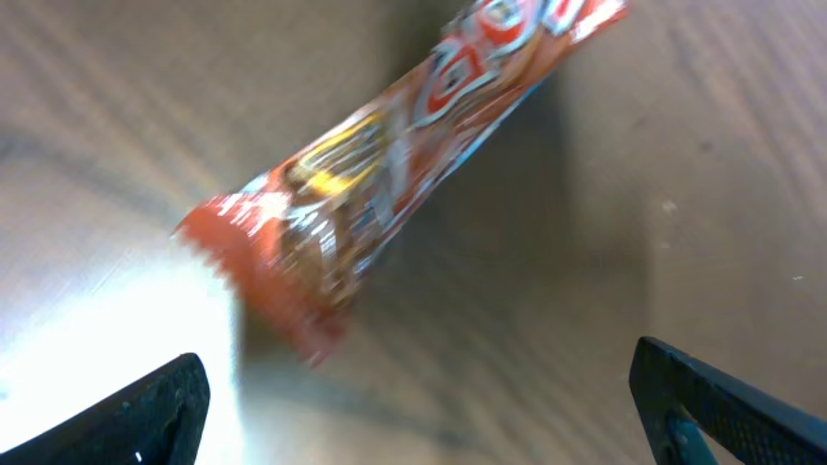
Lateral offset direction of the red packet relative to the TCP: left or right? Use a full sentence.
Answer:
To reach the red packet, the hand has to go left.
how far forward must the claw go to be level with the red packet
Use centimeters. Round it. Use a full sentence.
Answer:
Along where the gripper points, the separation between its tips and the red packet is 3 cm.
